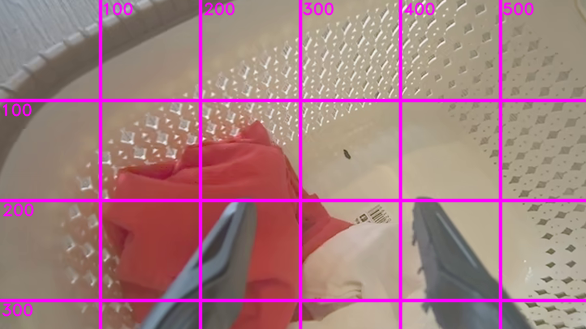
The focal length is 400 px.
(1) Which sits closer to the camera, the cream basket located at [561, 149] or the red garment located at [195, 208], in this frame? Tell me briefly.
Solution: It's the red garment.
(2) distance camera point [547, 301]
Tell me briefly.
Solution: Maybe 25 cm.
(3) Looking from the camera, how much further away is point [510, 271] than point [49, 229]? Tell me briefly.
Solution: Roughly 11 cm.
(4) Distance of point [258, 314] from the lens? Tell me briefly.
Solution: 19 cm or so.
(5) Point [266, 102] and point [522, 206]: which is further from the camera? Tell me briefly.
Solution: Point [522, 206] is farther.
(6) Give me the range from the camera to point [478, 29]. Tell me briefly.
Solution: That's 23 cm.
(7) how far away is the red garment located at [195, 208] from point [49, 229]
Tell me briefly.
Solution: About 6 cm, straight-line.
